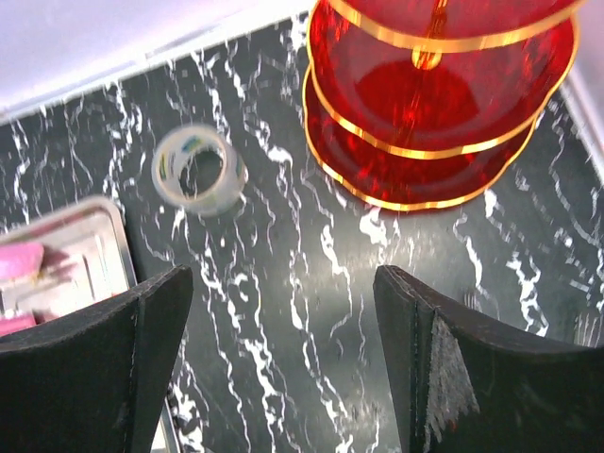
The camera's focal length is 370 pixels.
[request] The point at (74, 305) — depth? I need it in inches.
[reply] 17.8 in
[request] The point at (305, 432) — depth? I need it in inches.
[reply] 15.3 in
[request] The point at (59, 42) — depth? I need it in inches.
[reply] 17.9 in
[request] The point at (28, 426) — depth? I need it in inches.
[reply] 2.4 in
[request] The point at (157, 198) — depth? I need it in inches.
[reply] 18.0 in
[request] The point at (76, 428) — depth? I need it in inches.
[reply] 2.8 in
